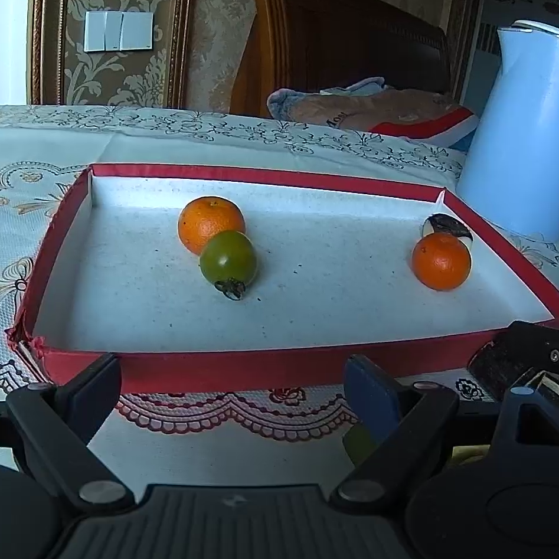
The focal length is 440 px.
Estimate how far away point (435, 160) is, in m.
0.593
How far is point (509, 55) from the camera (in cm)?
37.5
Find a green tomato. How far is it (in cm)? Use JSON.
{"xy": [226, 261], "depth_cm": 24.5}
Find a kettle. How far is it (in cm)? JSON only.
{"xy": [528, 165], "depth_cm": 38.8}
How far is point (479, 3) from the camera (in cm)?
275.0
